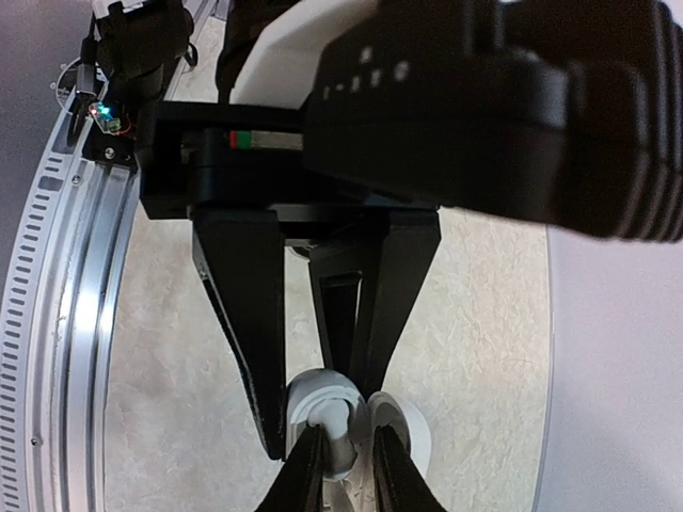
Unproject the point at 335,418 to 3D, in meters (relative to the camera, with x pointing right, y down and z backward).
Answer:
(-0.002, 0.045, -0.094)

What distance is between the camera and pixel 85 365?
0.28 metres

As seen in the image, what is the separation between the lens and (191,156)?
0.274 feet

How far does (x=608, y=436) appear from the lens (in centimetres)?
47.3

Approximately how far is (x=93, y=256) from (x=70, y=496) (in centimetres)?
25.6

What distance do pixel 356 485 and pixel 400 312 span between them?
0.06 metres

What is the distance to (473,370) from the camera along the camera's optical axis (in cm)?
50.5

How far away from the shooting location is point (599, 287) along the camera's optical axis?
57.2 cm

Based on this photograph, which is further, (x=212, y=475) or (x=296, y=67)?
(x=212, y=475)

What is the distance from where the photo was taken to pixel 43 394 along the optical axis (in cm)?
25.5

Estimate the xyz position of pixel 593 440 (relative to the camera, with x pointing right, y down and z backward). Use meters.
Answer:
(0.461, 0.340, -0.498)

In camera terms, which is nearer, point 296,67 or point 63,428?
point 296,67

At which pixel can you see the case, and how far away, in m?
[318,396], 0.094 m

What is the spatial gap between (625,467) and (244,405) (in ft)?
2.08

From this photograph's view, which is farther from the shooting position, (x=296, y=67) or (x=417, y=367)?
(x=417, y=367)

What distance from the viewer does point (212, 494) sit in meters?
0.31

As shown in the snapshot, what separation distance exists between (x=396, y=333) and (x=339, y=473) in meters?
0.04

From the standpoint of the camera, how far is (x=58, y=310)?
281mm
